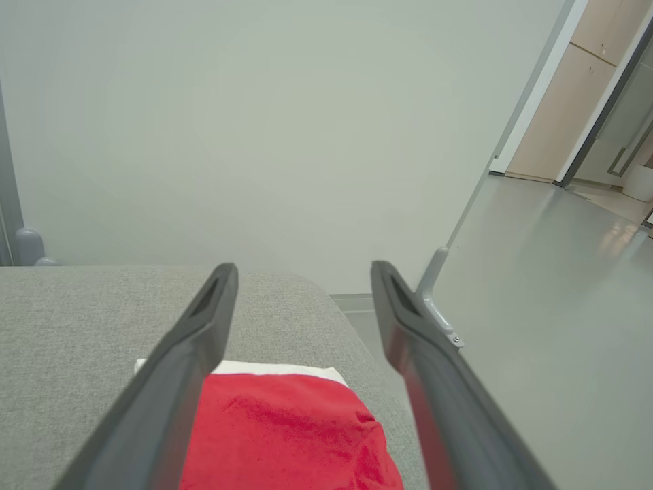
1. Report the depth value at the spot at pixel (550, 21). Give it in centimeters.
Looks like 73 centimeters.
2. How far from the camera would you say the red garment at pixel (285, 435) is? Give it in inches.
The depth is 8 inches.
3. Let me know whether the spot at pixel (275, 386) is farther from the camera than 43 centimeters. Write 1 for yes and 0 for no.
0
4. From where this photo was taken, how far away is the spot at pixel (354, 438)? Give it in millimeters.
Depth: 223 millimeters.
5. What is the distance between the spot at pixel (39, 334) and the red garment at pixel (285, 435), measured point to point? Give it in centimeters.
21 centimeters or so.
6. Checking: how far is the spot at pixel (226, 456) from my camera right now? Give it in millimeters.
Depth: 178 millimeters.
